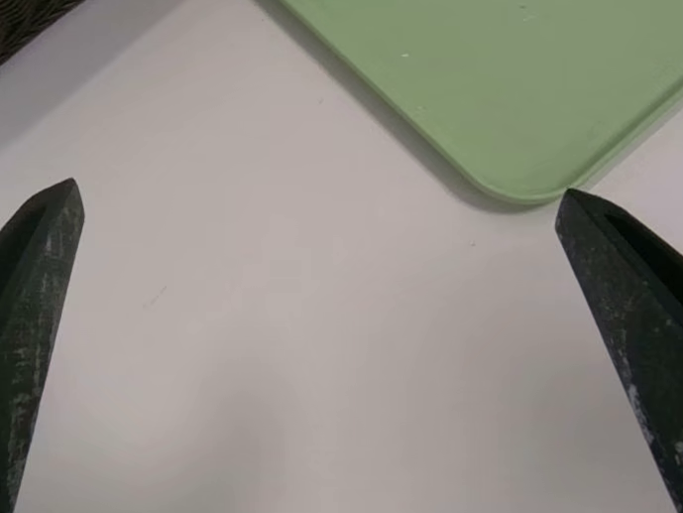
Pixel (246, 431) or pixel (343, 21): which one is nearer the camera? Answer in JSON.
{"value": "pixel (246, 431)"}
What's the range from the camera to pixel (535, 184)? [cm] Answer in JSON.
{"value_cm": 30.3}
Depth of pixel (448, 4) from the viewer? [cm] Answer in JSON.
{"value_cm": 33.3}
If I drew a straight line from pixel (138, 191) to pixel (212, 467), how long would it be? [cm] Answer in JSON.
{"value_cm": 14.2}
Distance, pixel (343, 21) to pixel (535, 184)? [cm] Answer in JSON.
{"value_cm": 13.0}
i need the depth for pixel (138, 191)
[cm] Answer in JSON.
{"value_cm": 32.3}
